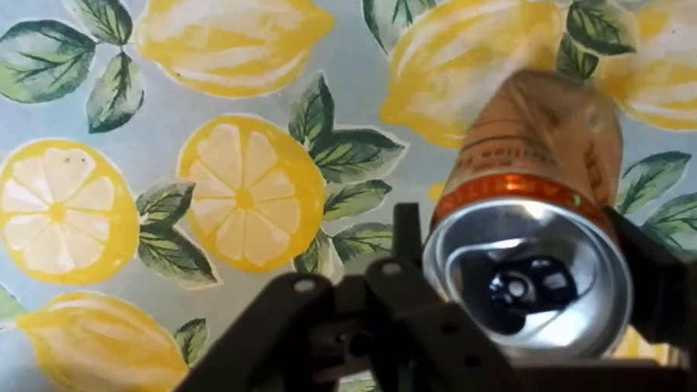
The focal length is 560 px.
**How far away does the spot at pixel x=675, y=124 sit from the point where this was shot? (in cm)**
The depth of the spot at pixel x=675, y=124 is 25.7 cm.

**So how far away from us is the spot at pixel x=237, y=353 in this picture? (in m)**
The spot at pixel x=237, y=353 appears at a camera distance of 0.100 m.

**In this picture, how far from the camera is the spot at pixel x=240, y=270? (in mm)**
Looking through the camera, the spot at pixel x=240, y=270 is about 307 mm away.

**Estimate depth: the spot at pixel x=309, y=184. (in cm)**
The range from the camera to the spot at pixel x=309, y=184 is 28.7 cm.

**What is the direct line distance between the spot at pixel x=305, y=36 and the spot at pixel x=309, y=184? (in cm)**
As the crow flies, the spot at pixel x=305, y=36 to the spot at pixel x=309, y=184 is 7.3 cm.

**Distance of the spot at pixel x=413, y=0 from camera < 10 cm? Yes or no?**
no

